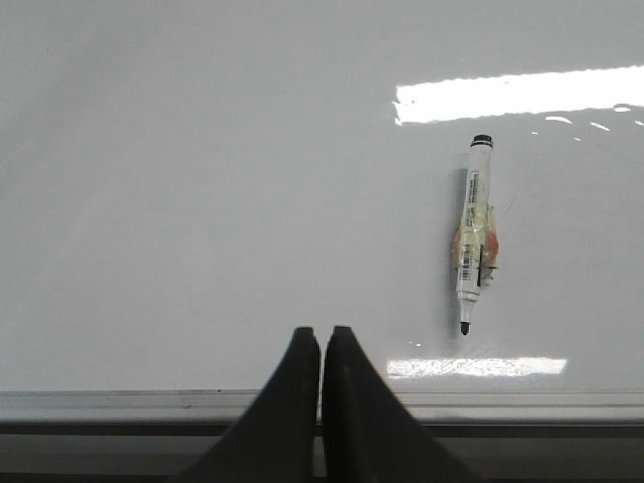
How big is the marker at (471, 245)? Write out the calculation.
Actual size ≈ 13.5 cm
Opposite edges: (463, 334), (483, 135)
Apparent size = sqrt((483 - 463)^2 + (334 - 135)^2) = 200 px
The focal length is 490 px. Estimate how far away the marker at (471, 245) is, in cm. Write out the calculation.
Depth = focal length * actual size / apparent size = 490 * 13.5 / 200 = 33.1 cm
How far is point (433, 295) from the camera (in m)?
0.338
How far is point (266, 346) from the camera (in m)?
0.332
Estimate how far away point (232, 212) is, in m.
0.366
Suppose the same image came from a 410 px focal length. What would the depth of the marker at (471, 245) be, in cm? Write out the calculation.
Depth = focal length * actual size / apparent size = 410 * 13.5 / 200 = 27.7 cm
